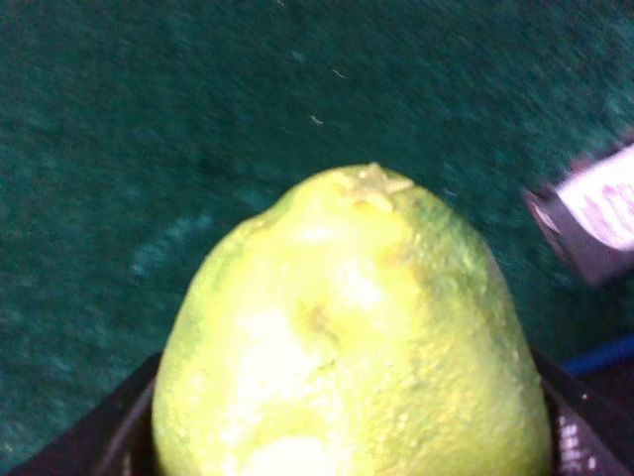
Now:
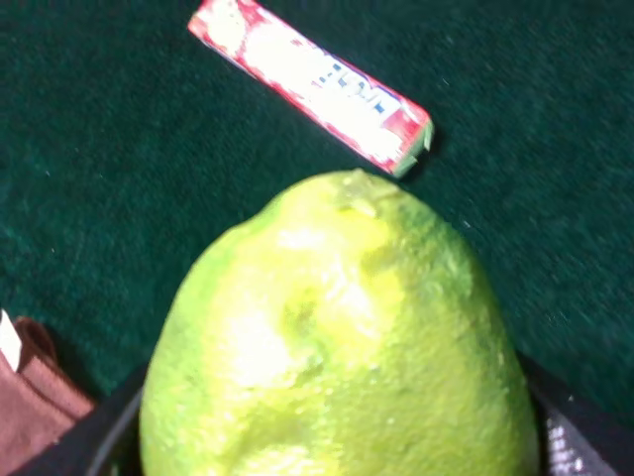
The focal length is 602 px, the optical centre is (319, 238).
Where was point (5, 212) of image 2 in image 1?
out of view
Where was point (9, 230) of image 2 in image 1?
out of view
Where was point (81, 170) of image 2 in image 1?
out of view
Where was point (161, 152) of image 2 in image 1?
out of view
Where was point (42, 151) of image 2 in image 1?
out of view
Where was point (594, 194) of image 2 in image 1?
out of view
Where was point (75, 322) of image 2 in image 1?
out of view
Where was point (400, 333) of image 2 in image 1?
moved
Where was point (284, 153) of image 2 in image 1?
out of view
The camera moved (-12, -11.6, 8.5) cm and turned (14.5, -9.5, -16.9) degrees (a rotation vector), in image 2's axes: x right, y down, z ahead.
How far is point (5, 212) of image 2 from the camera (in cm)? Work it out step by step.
In image 1: out of view, so can't triangulate
Depth by eye ≈ 32.6 cm
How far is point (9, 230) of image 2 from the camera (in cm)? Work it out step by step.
In image 1: out of view, so can't triangulate
Depth by eye ≈ 32.4 cm
